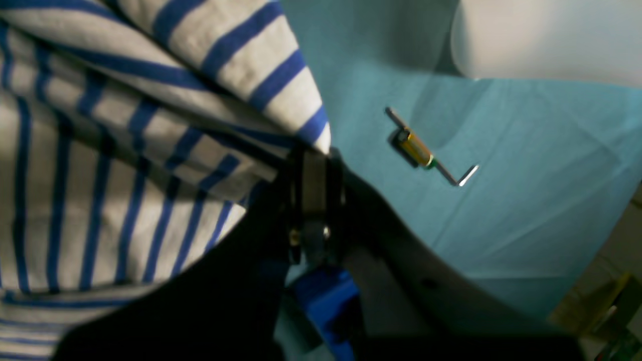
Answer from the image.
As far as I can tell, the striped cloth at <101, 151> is 145 mm from the camera.
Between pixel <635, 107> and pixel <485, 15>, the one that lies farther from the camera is pixel <635, 107>.
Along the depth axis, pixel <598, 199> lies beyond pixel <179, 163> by 370 mm.
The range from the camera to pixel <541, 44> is 168 mm.
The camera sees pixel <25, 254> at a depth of 148 mm.
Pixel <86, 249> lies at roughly 159 mm from the camera.
